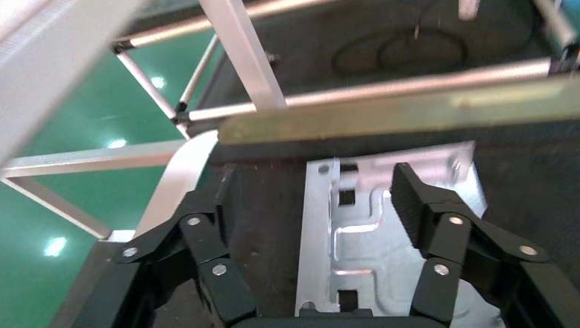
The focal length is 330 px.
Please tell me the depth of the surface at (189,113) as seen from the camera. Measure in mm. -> Somewhere near 1059 mm.
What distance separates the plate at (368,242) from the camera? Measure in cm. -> Roughly 21.5 cm from the viewpoint.
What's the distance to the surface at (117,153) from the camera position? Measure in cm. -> The depth is 55.7 cm.
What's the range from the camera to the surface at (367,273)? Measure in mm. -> Estimated at 203 mm.
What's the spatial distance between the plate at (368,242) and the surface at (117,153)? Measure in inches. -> Around 19.4 in, point to point.
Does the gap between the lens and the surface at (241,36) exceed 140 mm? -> Yes.
